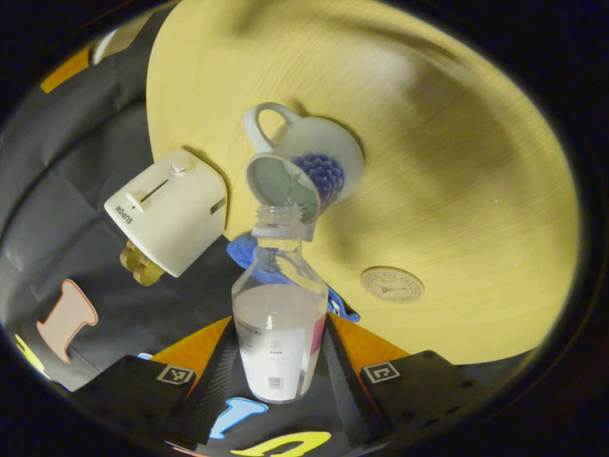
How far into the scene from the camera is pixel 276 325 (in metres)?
0.10

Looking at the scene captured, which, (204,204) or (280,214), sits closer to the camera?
(280,214)

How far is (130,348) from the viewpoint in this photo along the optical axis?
0.24 meters

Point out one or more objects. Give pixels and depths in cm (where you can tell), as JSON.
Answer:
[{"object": "white teapot", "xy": [314, 158]}, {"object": "round coaster", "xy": [391, 283]}, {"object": "clear water bottle", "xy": [280, 298]}, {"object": "toaster", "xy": [169, 210], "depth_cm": 22.4}]

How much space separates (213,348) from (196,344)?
10 millimetres

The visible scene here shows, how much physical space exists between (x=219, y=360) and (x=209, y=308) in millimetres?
366

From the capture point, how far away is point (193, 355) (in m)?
0.07

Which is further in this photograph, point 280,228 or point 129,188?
point 129,188

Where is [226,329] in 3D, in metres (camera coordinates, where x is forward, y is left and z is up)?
(0.109, 0.049, -0.075)

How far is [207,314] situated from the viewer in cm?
36.8

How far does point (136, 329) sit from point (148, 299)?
0.09 metres

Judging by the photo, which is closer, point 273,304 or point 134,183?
point 273,304

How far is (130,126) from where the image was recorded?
0.35 meters

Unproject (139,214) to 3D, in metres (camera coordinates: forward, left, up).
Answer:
(0.198, 0.212, 0.024)

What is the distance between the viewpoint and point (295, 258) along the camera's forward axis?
0.374 ft

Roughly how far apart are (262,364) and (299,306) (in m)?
0.05

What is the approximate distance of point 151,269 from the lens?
26.6 centimetres

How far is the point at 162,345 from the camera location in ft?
0.93
